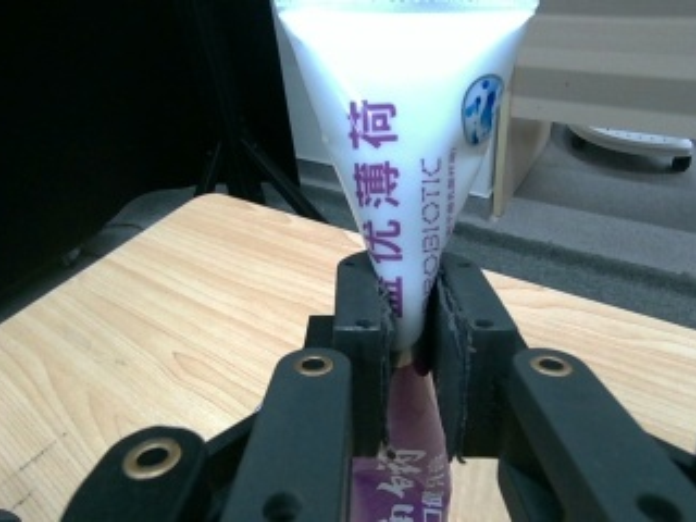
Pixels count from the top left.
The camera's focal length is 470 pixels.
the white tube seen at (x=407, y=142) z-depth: 0.07 metres.
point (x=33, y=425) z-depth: 0.31 metres.
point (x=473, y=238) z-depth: 1.41 metres.
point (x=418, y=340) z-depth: 0.09 metres.
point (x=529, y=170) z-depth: 1.62 metres.
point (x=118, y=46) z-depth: 1.29 metres.
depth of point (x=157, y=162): 1.53 metres.
